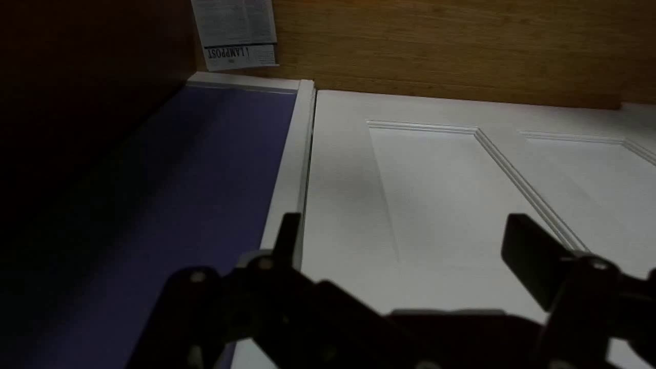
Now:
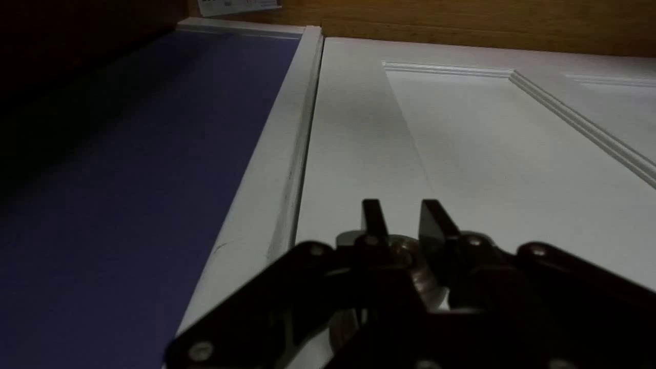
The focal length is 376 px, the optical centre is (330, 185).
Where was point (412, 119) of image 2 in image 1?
[388, 182]
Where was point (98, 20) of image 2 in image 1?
[129, 96]
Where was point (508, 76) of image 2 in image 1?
[473, 132]
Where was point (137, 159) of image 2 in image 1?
[175, 232]
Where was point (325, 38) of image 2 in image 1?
[317, 91]
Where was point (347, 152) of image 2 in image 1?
[334, 222]
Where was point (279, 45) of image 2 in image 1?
[277, 102]
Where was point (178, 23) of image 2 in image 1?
[187, 80]
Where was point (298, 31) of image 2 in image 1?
[294, 86]
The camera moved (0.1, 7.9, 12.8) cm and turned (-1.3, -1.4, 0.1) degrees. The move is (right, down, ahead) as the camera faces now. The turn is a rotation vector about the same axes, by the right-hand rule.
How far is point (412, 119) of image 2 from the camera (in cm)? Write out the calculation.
Match in image 1: (388, 182)
Lens distortion: small
Without the rotation = (388, 182) rotated by (1.3, 1.4, -0.1) degrees = (397, 173)
Shift in y = 173 − 119 = 54 px
Pixels from centre = 173 − 185 = -12 px
Depth = (focal length × move down − pixels from centre × move ahead) ÷ shift = (376 × 7.9 − (-12) × 12.8) ÷ 54 = (2970.4 − (-153.6)) ÷ 54 = 3124 ÷ 54 = 57.9 cm
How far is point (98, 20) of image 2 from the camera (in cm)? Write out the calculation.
Match in image 1: (129, 96)
Lens distortion: small
Without the rotation = (129, 96) rotated by (1.3, 1.4, -0.1) degrees = (139, 88)
Shift in y = 88 − 20 = 68 px
Pixels from centre = 88 − 185 = -97 px
Depth = (focal length × move down − pixels from centre × move ahead) ÷ shift = (376 × 7.9 − (-97) × 12.8) ÷ 68 = (2970.4 − (-1241.6)) ÷ 68 = 4212 ÷ 68 = 61.9 cm
